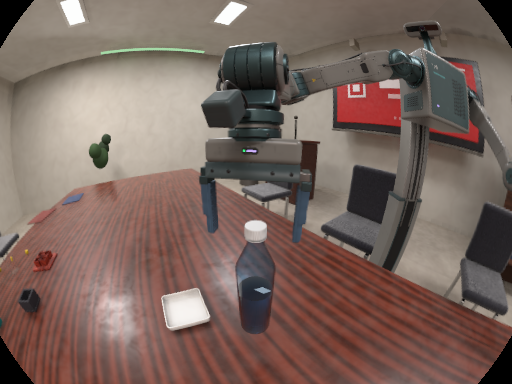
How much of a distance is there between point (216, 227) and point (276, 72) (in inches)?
8.61

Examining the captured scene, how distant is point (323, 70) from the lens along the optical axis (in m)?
0.412

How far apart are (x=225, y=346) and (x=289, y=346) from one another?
0.134m

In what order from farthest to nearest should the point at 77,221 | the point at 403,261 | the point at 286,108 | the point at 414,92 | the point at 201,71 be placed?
the point at 286,108
the point at 201,71
the point at 403,261
the point at 77,221
the point at 414,92

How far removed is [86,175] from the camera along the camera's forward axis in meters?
2.849

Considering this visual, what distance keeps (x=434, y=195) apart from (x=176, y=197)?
378.3 cm

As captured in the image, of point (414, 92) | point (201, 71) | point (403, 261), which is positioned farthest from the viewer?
point (201, 71)

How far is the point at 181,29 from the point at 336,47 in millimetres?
3443

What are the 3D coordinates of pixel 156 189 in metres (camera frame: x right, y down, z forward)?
(-0.832, -0.021, 1.319)

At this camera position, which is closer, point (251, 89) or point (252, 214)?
point (251, 89)

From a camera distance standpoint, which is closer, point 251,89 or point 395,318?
point 251,89

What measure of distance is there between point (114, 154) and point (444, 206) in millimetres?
6900

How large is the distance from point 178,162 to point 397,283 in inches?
184.98

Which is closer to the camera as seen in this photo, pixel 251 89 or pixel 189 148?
pixel 251 89

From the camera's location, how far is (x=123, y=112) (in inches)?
120.33

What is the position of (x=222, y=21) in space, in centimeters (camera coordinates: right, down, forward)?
(-64.1, -326.3, 221.7)

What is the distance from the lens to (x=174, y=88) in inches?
141.85

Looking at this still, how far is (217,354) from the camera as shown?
0.246 meters

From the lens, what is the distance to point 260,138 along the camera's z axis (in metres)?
0.180

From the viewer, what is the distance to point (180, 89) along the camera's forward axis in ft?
12.136

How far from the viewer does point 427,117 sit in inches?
13.84

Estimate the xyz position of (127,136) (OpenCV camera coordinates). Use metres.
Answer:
(-3.059, -1.321, 3.291)

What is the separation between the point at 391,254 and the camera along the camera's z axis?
70.8 centimetres
